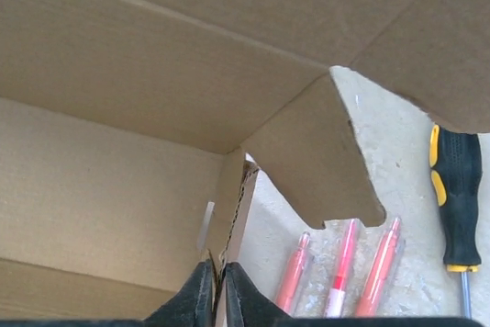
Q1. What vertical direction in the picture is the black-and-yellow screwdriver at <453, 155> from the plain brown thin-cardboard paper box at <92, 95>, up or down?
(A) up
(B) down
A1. B

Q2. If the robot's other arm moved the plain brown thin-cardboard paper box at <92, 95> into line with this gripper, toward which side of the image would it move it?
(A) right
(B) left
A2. A

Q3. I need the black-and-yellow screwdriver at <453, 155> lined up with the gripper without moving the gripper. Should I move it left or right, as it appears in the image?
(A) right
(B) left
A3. B

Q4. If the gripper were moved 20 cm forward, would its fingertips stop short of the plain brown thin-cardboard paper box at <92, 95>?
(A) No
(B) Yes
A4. A

